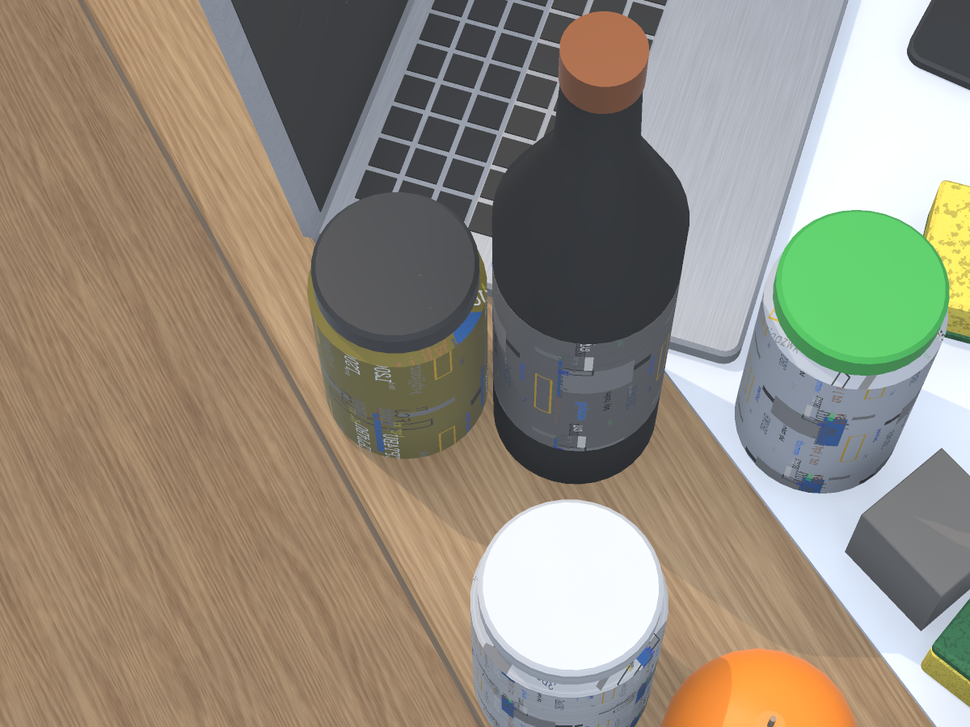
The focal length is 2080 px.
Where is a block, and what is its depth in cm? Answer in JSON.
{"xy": [919, 539], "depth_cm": 88.6}
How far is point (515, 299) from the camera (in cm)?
81.1
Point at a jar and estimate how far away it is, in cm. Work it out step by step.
Location: (567, 619)
Edge pixels: (470, 613), (667, 613)
Size in pixels = 667 - 470 = 197 px
True size ≈ 7.7 cm
Depth = focal length × true size / size in pixels = 2080 × 7.7 / 197 = 81.3 cm
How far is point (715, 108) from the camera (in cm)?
101.9
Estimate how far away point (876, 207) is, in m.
1.009
